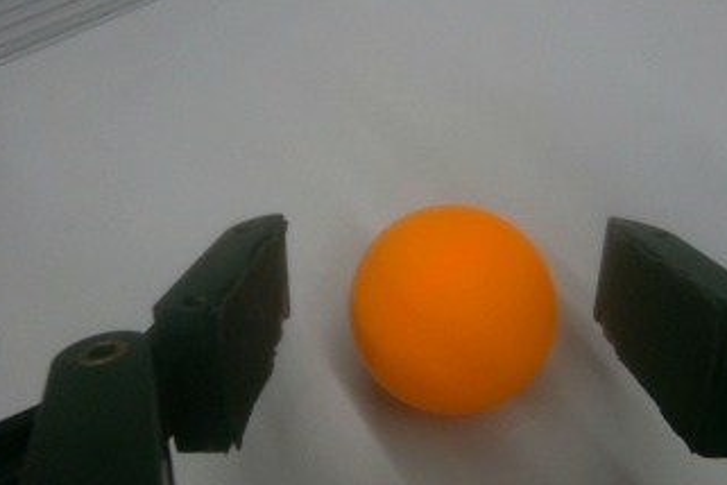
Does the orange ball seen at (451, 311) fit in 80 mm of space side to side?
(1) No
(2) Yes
2
